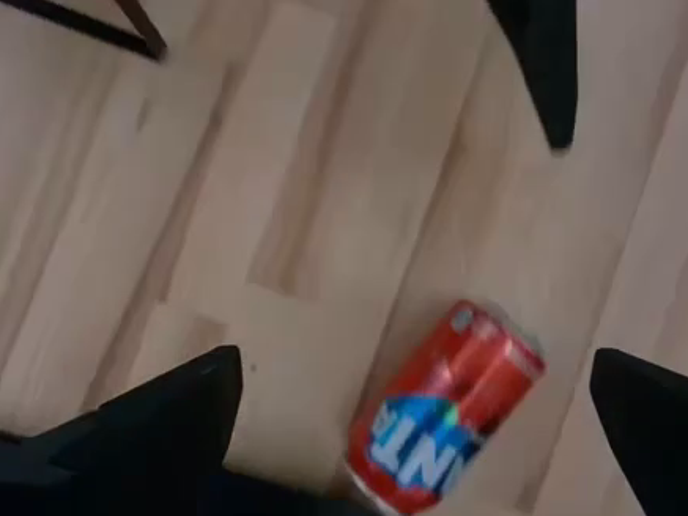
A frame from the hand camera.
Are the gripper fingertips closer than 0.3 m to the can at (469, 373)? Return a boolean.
True
